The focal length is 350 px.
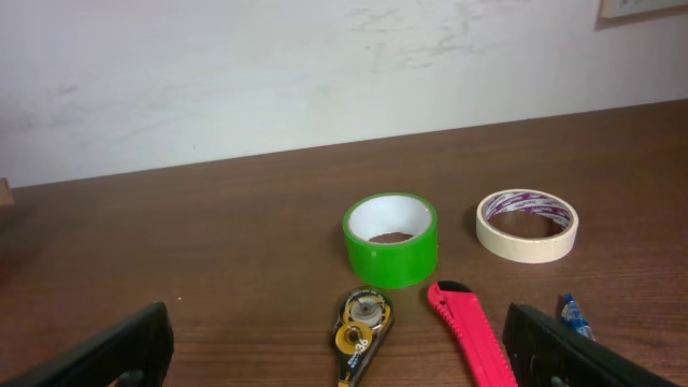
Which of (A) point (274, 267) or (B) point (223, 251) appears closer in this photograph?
(A) point (274, 267)

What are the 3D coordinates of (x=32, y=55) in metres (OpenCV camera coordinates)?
(-0.519, -0.231, 0.582)

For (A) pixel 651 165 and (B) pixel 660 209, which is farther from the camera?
(A) pixel 651 165

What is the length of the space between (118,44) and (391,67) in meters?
0.447

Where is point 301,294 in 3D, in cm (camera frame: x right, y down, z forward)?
(-3.8, 9.8, 33.7)

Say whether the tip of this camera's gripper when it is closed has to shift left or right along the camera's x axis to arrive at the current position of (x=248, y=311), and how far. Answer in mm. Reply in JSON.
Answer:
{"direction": "left", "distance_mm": 87}

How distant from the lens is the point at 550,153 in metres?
0.479

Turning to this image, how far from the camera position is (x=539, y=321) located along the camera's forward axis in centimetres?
8.0

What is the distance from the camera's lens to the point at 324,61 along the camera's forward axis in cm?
55.9

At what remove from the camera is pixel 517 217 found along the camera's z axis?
1.232 feet

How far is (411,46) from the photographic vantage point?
53.7 cm

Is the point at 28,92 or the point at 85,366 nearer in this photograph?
the point at 85,366

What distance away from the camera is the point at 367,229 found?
37.7 centimetres

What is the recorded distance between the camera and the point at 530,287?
29.8 centimetres

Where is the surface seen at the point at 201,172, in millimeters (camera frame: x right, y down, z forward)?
(-252, -36, 630)

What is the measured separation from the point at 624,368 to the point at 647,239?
35.1cm

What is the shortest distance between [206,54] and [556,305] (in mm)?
579

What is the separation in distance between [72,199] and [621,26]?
94.0 centimetres

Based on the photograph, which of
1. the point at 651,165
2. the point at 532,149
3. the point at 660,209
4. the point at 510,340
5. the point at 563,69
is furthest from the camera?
the point at 563,69

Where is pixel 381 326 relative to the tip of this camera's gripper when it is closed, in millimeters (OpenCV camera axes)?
(33, 73, 187)

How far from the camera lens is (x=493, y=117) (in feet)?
1.928

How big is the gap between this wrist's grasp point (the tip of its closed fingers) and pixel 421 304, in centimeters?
22.8

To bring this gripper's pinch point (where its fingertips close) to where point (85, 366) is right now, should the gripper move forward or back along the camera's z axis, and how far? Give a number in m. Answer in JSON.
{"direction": "back", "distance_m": 0.031}

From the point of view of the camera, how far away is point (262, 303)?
0.335 m

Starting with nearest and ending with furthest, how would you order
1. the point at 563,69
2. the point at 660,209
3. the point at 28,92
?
the point at 660,209, the point at 563,69, the point at 28,92

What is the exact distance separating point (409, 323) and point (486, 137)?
1.228ft
